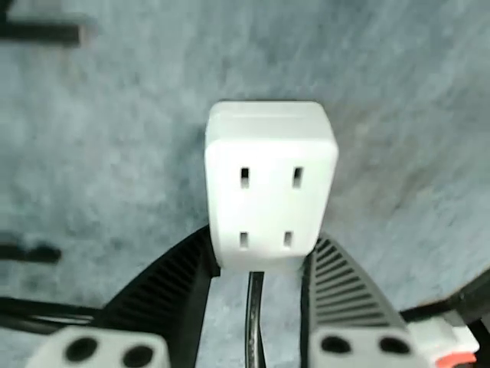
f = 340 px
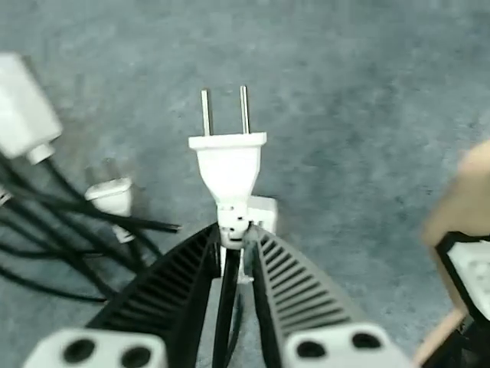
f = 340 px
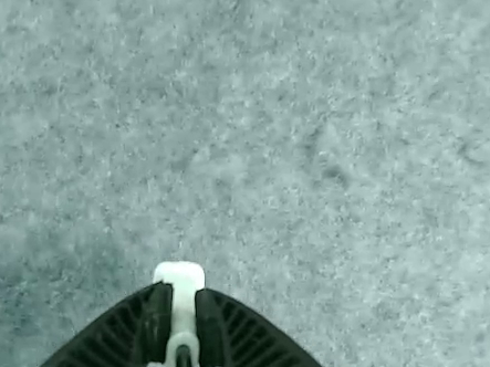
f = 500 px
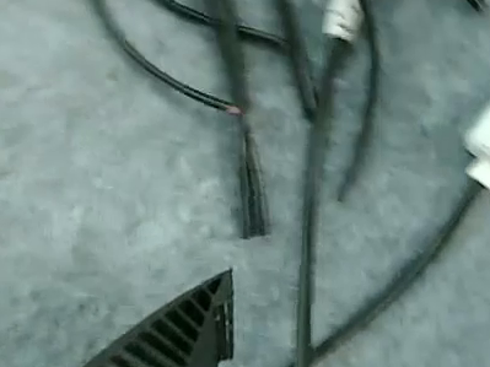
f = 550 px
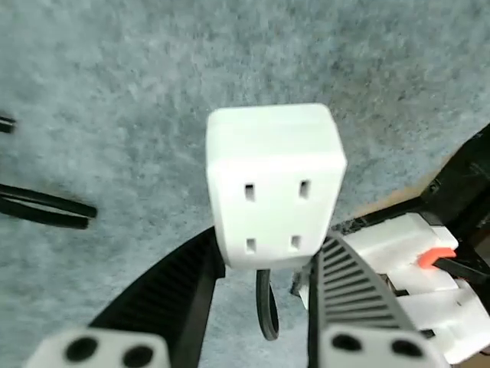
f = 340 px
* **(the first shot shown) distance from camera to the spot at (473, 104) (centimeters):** 10
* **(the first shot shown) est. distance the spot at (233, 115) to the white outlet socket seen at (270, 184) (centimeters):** 2
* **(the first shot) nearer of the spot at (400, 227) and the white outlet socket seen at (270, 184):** white outlet socket seen at (270, 184)
